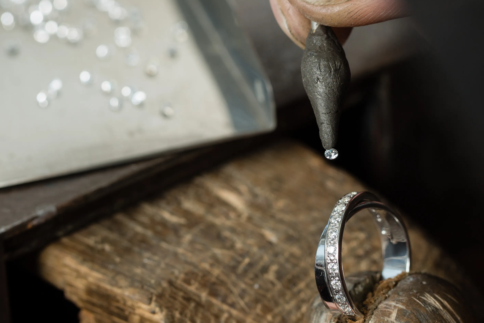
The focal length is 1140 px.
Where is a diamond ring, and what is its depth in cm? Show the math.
Location: (333, 248)
Edge pixels: (324, 303), (386, 205)
Apparent span = sqrt((386 - 324)^2 + (303 - 205)^2) = 116 px
True span ≈ 2.0 cm
Depth = focal length * true span / apparent span = 1140 * 2.0 / 116 = 19.7 cm
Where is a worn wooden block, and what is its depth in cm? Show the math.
Location: (218, 275)
Edge pixels: (82, 319), (413, 225)
Apparent span = sqrt((413 - 82)^2 + (319 - 225)^2) = 344 px
True span ≈ 7.1 cm
Depth = focal length * true span / apparent span = 1140 * 7.1 / 344 = 23.5 cm
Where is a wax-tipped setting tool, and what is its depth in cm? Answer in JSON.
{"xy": [323, 69], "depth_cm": 19.1}
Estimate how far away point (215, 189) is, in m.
0.254
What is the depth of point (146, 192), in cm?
24.9
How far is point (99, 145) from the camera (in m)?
0.246
